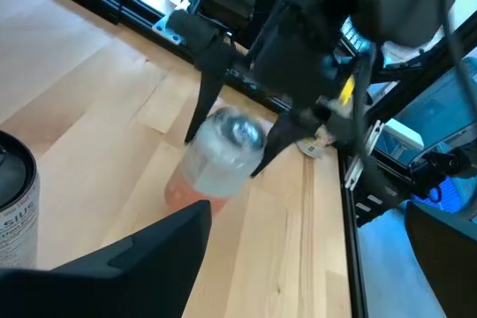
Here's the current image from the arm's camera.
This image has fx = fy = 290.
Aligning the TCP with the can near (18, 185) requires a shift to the left.
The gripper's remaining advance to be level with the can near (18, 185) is 3 centimeters.
